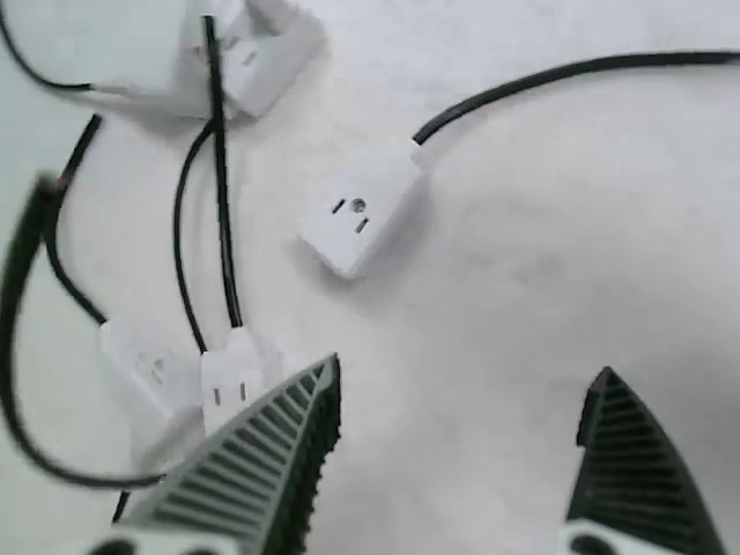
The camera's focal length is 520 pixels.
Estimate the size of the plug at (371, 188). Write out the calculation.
Physical size ≈ 6.1 cm
Opposite edges: (316, 253), (411, 141)
Size in the image = sqrt((411 - 316)^2 + (253 - 141)^2) = 147 px
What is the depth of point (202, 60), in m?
0.221
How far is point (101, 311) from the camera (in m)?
0.263
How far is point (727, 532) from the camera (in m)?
0.169
